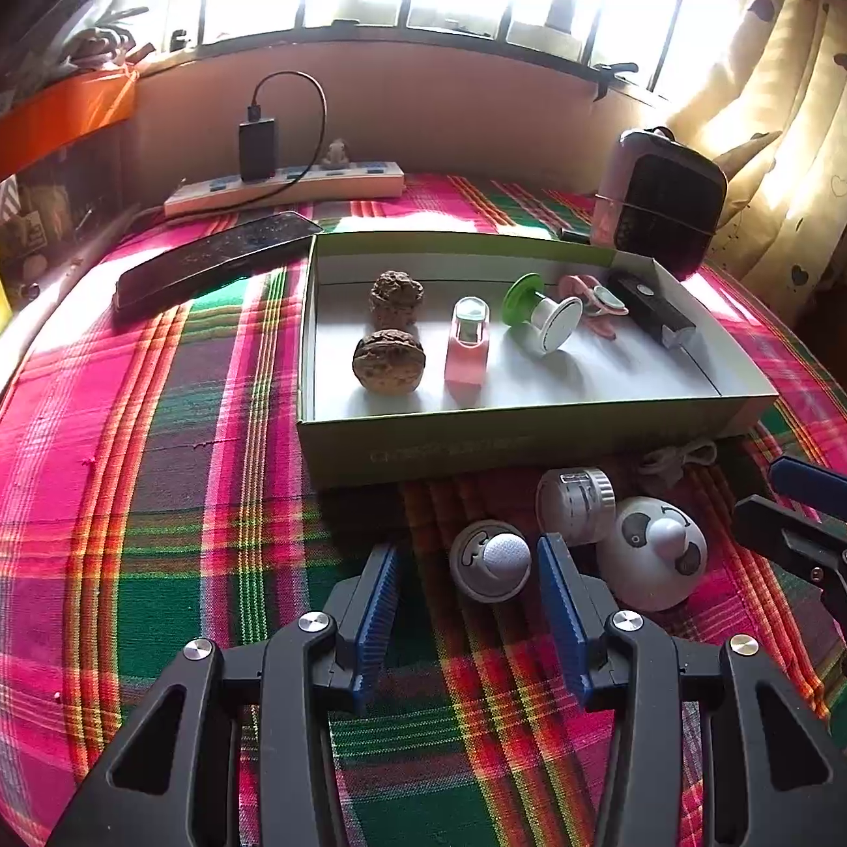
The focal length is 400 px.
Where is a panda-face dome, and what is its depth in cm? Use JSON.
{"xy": [654, 551], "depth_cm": 12.3}
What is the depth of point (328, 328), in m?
0.191
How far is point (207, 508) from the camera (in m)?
0.123
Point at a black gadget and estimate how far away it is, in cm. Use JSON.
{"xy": [654, 313], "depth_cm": 23.1}
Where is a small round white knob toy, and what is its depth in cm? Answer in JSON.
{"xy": [491, 567], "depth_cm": 10.5}
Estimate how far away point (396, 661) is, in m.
0.106
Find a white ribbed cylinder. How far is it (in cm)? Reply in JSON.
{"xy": [576, 502], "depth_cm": 12.3}
